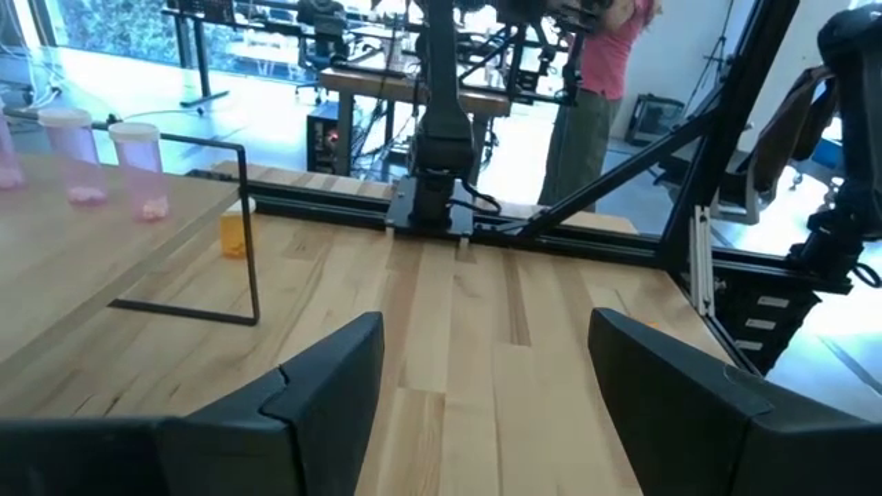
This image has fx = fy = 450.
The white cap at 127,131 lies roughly 27.6cm from the fingertips.
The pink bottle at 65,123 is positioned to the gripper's left.
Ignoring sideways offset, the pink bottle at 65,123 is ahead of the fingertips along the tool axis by 19.2cm.
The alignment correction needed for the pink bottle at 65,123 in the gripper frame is 25.0cm left and 3.7cm up.
